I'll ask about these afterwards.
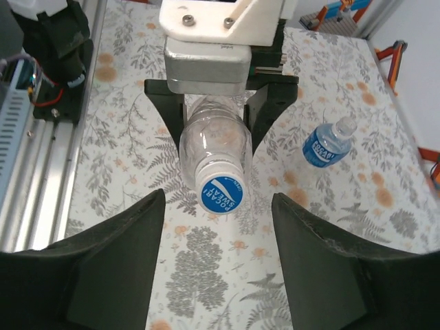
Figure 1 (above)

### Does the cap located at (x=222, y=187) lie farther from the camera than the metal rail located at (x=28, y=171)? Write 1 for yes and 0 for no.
0

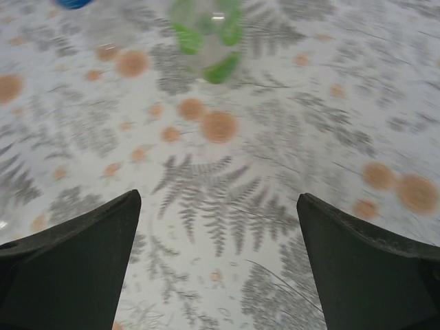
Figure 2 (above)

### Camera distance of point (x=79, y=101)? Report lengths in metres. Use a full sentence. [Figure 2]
The estimated depth of point (x=79, y=101) from the camera is 0.338 m.

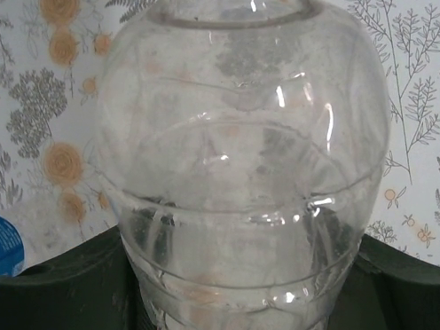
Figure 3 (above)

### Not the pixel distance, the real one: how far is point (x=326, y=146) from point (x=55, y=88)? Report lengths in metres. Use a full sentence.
The distance of point (x=326, y=146) from point (x=55, y=88) is about 0.249 m.

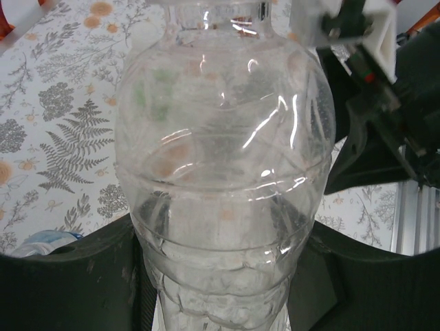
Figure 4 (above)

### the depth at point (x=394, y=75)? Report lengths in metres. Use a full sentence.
The camera's distance to point (x=394, y=75) comes out to 0.179 m.

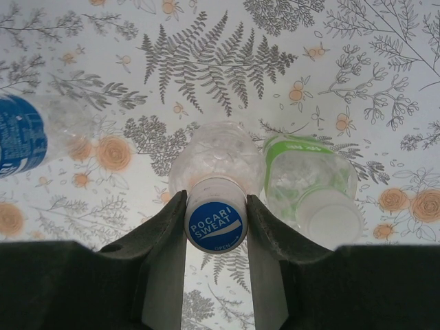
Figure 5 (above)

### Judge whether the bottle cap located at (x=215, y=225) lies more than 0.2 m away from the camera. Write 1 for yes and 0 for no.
0

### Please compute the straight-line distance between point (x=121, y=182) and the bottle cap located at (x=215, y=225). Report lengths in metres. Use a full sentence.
The estimated distance from the bottle cap located at (x=215, y=225) to point (x=121, y=182) is 0.227 m.

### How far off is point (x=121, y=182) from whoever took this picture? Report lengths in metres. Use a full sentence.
Point (x=121, y=182) is at a depth of 0.317 m.

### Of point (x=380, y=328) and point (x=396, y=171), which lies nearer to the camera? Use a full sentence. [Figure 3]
Checking point (x=380, y=328) against point (x=396, y=171), the one with less depth is point (x=380, y=328).

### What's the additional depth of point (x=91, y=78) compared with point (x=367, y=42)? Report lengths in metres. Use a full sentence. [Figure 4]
From the camera, point (x=91, y=78) is more distant than point (x=367, y=42) by 0.289 m.

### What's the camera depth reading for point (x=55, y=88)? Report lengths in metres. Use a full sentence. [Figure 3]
The distance between the lens and point (x=55, y=88) is 0.324 m.

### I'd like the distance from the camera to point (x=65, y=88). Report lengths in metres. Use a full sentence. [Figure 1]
The range from the camera to point (x=65, y=88) is 0.477 m.

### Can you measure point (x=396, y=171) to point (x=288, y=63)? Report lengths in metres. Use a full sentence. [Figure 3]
In the real scene, point (x=396, y=171) and point (x=288, y=63) are separated by 0.129 m, point to point.

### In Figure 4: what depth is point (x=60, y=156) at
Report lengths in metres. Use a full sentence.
The z-distance from the camera to point (x=60, y=156) is 0.391 m.

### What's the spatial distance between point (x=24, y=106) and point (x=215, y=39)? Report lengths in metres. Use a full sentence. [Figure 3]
Taking depth into account, point (x=24, y=106) and point (x=215, y=39) are 0.190 m apart.

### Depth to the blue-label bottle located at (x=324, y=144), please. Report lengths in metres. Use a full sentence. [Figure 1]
In camera coordinates, the blue-label bottle located at (x=324, y=144) has a depth of 0.412 m.

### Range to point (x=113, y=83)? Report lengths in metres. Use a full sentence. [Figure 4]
In camera coordinates, point (x=113, y=83) has a depth of 0.455 m.

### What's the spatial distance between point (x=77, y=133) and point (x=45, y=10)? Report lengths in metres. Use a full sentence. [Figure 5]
Measured point to point, point (x=77, y=133) and point (x=45, y=10) are 0.129 m apart.

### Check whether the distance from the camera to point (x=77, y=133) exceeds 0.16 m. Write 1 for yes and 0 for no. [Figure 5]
1

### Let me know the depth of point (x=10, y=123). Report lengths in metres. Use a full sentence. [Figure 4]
The camera's distance to point (x=10, y=123) comes out to 0.399 m.

